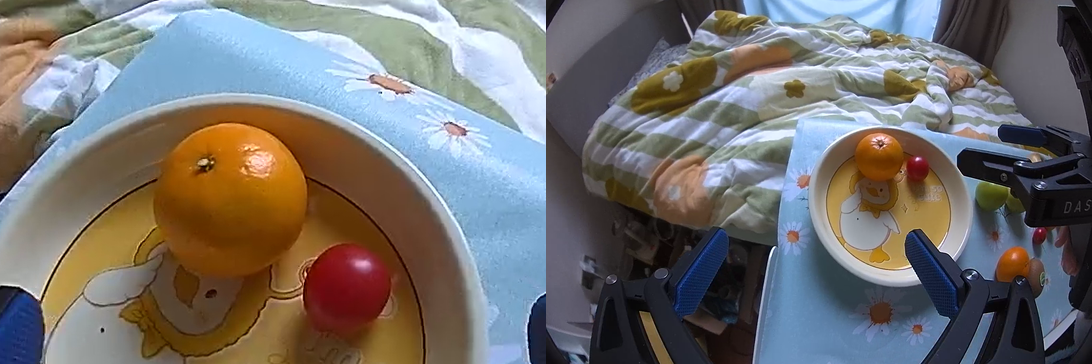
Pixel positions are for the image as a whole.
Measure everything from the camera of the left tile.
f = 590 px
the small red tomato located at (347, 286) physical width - 34 mm
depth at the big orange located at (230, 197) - 200 mm
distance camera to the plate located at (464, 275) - 188 mm
